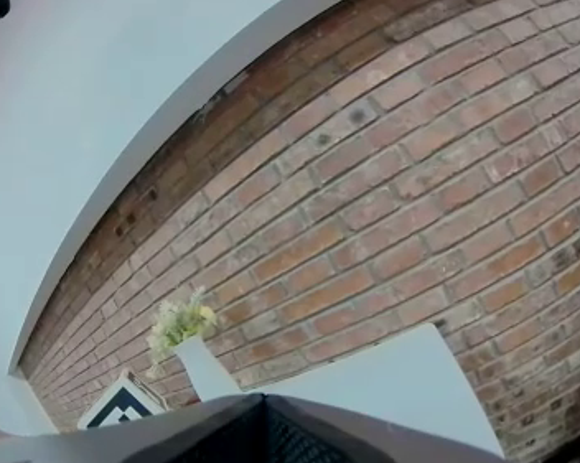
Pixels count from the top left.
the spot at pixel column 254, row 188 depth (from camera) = 57.1 centimeters.
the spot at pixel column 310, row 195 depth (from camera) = 54.2 centimeters.
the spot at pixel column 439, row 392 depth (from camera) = 29.0 centimeters.
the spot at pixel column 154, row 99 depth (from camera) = 46.4 centimeters.
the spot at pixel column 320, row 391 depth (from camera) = 46.0 centimeters.
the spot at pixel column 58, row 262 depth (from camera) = 66.3 centimeters.
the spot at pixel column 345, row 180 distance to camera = 51.9 centimeters.
